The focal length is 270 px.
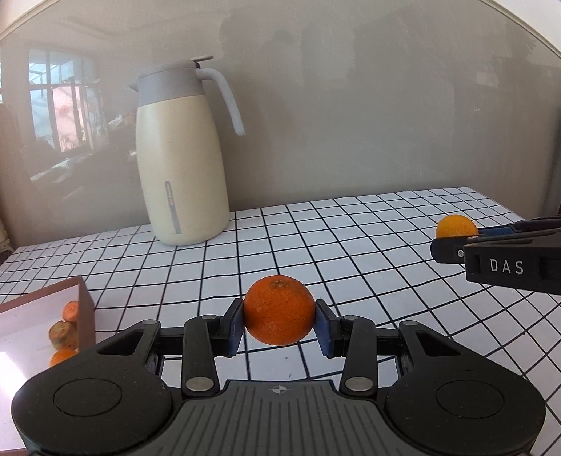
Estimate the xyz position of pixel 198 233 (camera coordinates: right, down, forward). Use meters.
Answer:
(-0.121, 0.007, 0.392)

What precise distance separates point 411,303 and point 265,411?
25.6cm

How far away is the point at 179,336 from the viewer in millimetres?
92

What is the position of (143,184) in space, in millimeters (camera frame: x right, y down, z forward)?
(-205, -66, 367)

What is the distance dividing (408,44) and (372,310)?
53.0 centimetres

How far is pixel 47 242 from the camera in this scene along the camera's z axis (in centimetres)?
47.7

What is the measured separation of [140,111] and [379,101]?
434 mm

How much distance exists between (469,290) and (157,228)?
438 mm

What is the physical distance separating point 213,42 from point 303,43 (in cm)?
16.2

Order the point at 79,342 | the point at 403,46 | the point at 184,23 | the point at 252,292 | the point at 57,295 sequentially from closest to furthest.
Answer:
the point at 252,292 < the point at 79,342 < the point at 57,295 < the point at 184,23 < the point at 403,46

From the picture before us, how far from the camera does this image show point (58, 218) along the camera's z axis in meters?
0.463

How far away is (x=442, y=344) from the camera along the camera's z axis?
74 mm

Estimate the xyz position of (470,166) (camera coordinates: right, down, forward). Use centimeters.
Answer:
(49.3, -16.6, 56.8)

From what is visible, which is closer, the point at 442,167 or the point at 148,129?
the point at 148,129

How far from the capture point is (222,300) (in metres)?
0.287

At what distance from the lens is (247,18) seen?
1.243ft

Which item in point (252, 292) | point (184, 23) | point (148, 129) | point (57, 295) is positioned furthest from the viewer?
point (184, 23)

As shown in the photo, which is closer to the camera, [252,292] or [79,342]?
[252,292]

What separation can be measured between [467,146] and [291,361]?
0.653 meters

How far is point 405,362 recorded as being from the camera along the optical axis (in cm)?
7.5

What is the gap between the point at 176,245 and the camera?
0.401 metres

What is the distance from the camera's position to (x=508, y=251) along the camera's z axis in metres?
0.090

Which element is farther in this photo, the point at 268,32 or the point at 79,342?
the point at 268,32
